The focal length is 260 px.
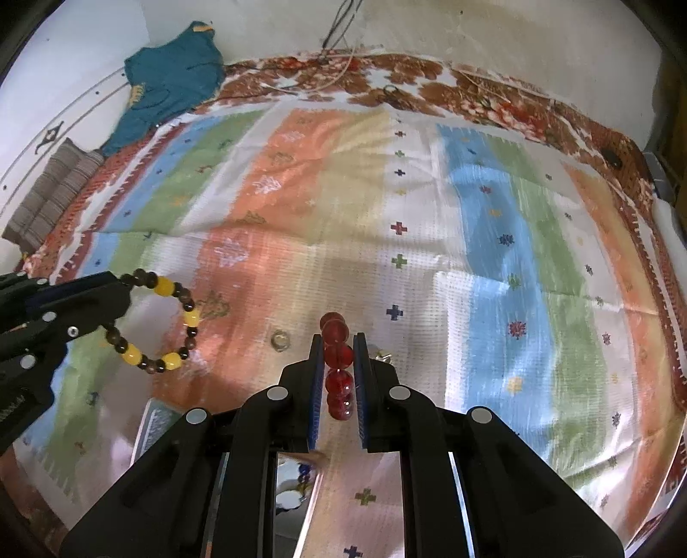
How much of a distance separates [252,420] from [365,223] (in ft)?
0.917

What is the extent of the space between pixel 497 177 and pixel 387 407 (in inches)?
17.52

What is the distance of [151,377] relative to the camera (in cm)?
21.1

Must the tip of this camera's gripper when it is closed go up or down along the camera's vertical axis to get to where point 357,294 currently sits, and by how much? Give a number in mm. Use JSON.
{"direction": "up", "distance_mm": 23}

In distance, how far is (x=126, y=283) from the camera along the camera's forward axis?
103 mm

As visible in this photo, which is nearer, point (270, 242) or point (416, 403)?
point (416, 403)

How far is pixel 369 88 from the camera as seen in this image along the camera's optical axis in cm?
55.5

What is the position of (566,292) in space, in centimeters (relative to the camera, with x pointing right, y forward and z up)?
(30.0, 26.0, -1.6)

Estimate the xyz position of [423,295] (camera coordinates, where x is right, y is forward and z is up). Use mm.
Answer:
(82, 260, -15)

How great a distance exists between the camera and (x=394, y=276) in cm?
27.5

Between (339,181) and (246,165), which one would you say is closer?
(339,181)

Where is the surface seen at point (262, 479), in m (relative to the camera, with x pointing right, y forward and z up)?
(-0.019, 0.047, -0.047)

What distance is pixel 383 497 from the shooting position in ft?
0.519

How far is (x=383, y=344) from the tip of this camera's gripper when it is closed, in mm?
121

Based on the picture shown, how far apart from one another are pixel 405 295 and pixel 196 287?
235 mm

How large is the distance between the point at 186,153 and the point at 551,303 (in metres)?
0.680

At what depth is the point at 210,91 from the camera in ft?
1.951

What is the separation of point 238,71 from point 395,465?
1062mm

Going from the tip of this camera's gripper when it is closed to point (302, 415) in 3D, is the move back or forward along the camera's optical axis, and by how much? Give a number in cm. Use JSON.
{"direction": "back", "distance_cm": 5.7}

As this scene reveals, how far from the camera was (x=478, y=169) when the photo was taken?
0.380 meters

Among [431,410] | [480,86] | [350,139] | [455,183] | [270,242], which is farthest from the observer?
[480,86]

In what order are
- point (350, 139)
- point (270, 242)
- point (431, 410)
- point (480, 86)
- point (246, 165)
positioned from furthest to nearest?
point (480, 86) > point (350, 139) > point (246, 165) > point (270, 242) > point (431, 410)

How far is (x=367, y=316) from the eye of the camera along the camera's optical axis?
0.257m

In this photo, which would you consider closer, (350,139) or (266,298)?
(266,298)

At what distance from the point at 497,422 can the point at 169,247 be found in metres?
0.367

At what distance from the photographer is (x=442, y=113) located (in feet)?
1.656

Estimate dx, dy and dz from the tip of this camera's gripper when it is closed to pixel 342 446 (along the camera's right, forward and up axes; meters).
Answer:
(-0.001, 0.064, -0.105)
